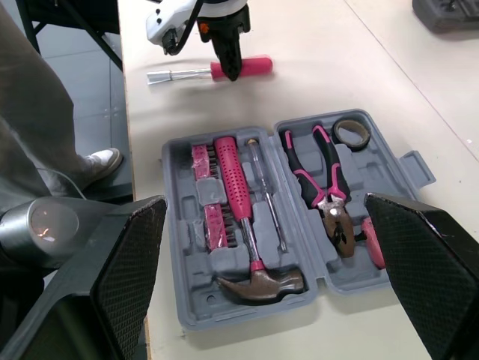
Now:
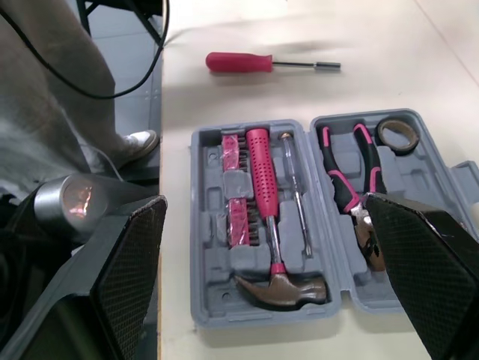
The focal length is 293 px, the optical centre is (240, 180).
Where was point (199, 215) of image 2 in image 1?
[177, 224]
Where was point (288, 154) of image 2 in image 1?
[255, 159]
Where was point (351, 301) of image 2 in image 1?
[326, 287]
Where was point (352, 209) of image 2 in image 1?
[318, 203]
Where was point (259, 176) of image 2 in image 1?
[230, 181]
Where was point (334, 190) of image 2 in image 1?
[301, 188]
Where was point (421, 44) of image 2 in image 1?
[364, 51]
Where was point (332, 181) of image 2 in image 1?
[298, 180]
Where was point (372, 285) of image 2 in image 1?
[343, 270]
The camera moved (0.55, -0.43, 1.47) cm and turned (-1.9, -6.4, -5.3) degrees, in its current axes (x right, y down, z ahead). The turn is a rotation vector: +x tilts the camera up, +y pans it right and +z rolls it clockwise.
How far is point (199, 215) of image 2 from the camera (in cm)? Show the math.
In image 1: (177, 224)
Lens distortion: small
Corrected for the turn = (177, 224) rotated by (1.9, 6.4, 5.3) degrees = (207, 209)
Parallax in x = 207 - 199 = 8 px, too small to triangulate
Depth by eye ≈ 27.4 cm
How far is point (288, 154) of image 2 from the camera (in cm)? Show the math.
In image 1: (255, 159)
Lens distortion: small
Corrected for the turn = (255, 159) rotated by (1.9, 6.4, 5.3) degrees = (291, 152)
Parallax in x = 291 - 288 = 3 px, too small to triangulate
Depth by eye ≈ 30.4 cm
